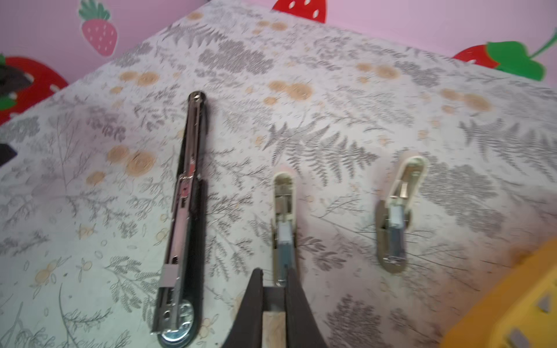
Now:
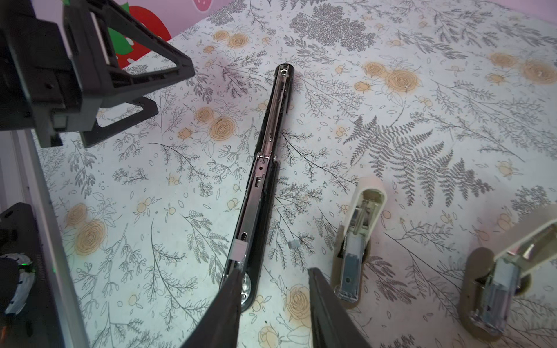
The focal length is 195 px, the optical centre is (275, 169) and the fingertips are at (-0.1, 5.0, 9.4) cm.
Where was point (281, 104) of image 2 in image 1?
[199, 127]
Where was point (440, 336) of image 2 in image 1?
[370, 285]
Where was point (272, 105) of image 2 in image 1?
[189, 129]
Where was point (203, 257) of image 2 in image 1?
[134, 304]
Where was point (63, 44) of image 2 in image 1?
out of view
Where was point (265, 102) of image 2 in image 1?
[183, 128]
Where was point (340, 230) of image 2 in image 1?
[271, 224]
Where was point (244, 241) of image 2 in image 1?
[175, 264]
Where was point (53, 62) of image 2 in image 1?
out of view
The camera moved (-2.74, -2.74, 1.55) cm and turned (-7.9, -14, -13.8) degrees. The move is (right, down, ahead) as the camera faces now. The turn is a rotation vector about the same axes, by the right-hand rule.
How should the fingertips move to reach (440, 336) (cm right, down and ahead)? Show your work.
Match in image 1: (370, 285)
Lens distortion: small
Corrected for the turn = (370, 285) rotated by (7.9, 14, 13.8) degrees = (395, 290)
Shift in y = 290 - 336 = -46 px
Pixels from centre = 290 - 169 = 121 px
Depth = (focal length * move down - pixels from centre * move ahead) / shift = (195 * (-2.74) - 121 * 1.55) / (-46) = (-534.3 - 187.55) / (-46) = -721.85 / (-46) = 15.7 cm
Right of the camera: about 13.3 cm
Down from the camera: about 12.7 cm
Offset = (right, down, depth) - fingertips = (13.3, 12.7, 15.7) - (-0.1, 5.0, 9.4) = (13.4, 7.7, 6.3) cm
Between the fingers? no
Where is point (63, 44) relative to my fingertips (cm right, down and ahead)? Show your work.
Match in image 1: out of view, so can't triangulate
Depth: about 11.5 cm
Right of the camera: about -12.5 cm
Down from the camera: about -6.9 cm
Offset = (right, down, depth) - fingertips = (-12.5, -6.9, 11.5) - (-0.1, 5.0, 9.4) = (-12.4, -11.9, 2.1) cm
Between the fingers? no
